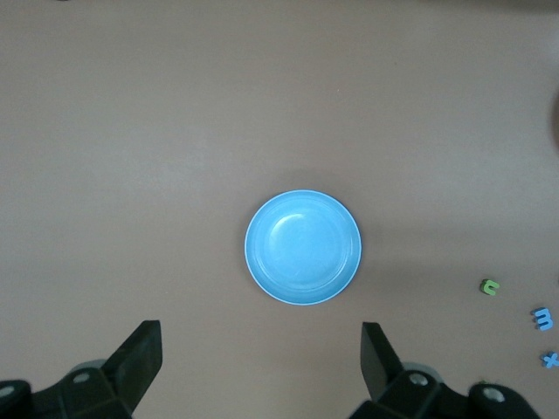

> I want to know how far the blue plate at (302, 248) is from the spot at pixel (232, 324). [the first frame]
Approximately 7.5in.
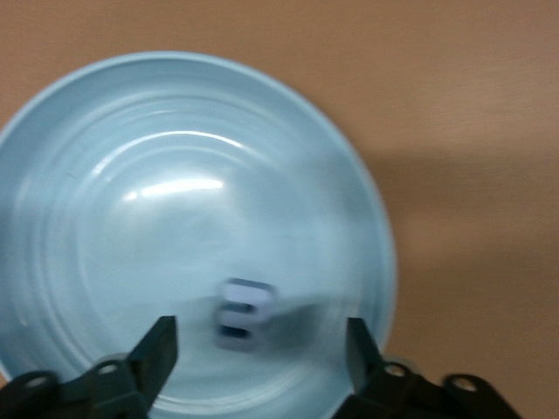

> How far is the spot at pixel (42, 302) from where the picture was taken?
Approximately 7.0in.
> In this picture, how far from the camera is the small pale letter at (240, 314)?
Approximately 6.7in.
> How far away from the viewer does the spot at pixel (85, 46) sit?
Approximately 6.6in.
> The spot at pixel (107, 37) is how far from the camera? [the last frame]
Approximately 6.6in.
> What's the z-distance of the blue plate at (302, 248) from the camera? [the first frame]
Approximately 23.6in.
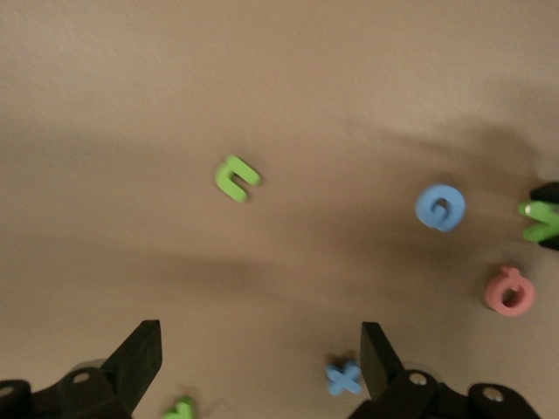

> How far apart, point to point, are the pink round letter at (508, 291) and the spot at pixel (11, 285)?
Approximately 14.2in.
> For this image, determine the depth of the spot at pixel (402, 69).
Approximately 8.6in.
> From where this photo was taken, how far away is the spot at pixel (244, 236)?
Approximately 9.3in.
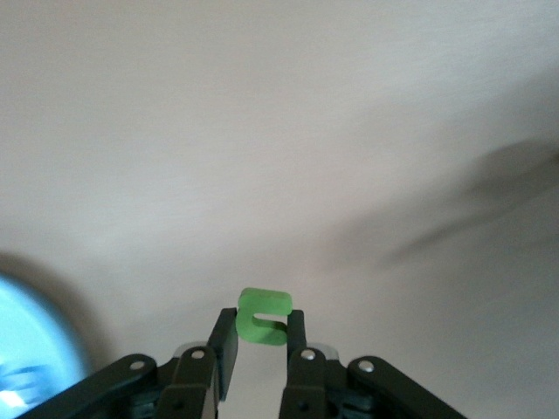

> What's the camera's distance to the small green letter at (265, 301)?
Approximately 5.8in.
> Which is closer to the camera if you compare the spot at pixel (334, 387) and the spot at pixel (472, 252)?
The spot at pixel (334, 387).
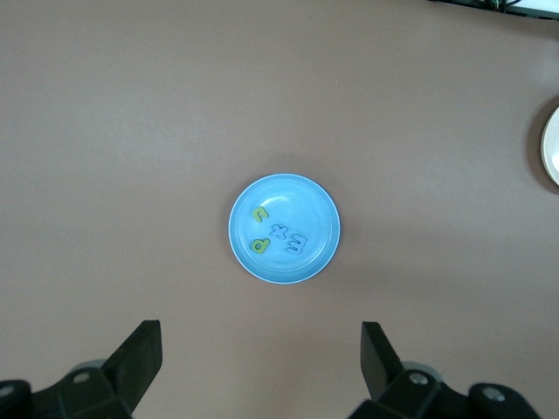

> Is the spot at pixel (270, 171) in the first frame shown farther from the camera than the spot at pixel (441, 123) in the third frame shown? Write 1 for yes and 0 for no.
1
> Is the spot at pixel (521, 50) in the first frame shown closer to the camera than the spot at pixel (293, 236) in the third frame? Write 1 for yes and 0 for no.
0
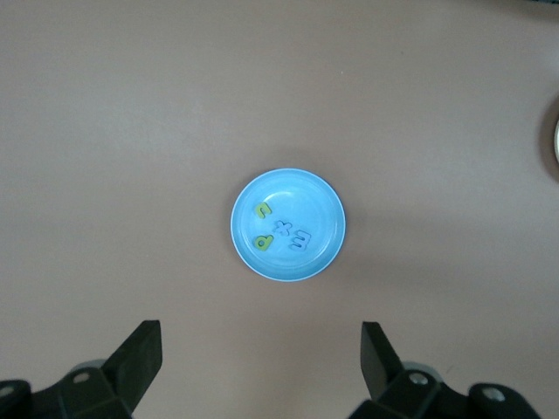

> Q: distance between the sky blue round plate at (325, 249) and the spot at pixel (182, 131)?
Approximately 12.8in.
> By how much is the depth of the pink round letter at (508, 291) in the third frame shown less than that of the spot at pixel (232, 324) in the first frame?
14.2in.
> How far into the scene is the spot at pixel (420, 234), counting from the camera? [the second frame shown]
Approximately 6.7in.
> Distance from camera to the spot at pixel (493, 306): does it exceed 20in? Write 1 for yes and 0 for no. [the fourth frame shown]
0
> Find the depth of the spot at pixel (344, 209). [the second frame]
Approximately 6.2in.
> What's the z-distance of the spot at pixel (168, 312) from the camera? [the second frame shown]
Approximately 7.0in.
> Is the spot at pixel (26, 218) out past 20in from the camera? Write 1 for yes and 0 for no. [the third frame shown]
0
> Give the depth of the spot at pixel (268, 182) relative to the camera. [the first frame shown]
Approximately 23.6in.
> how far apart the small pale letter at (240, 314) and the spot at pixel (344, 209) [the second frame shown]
Approximately 2.9in.
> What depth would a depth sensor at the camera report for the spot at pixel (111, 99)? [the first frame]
Approximately 23.5in.
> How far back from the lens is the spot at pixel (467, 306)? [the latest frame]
Approximately 25.5in.
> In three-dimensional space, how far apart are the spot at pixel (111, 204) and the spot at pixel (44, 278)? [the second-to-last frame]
Approximately 7.4in.
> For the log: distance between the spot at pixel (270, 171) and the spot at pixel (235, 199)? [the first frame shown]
Approximately 3.1in.
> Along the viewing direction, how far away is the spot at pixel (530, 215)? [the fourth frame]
Approximately 8.4in.
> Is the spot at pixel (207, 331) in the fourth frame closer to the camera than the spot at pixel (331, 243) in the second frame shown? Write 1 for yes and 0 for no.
0
